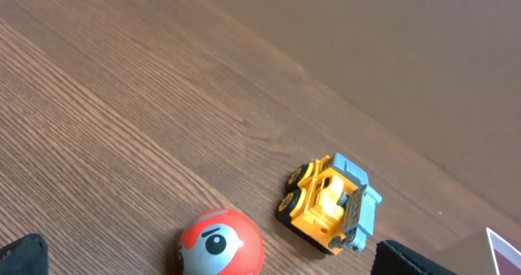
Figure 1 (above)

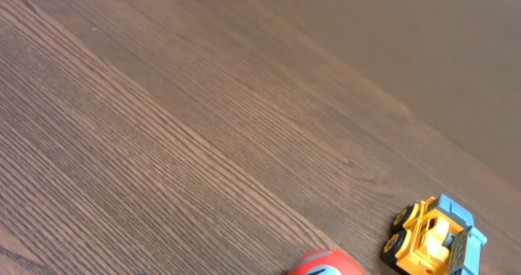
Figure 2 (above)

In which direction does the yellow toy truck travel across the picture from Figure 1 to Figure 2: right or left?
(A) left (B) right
B
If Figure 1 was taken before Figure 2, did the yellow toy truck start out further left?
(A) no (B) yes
B
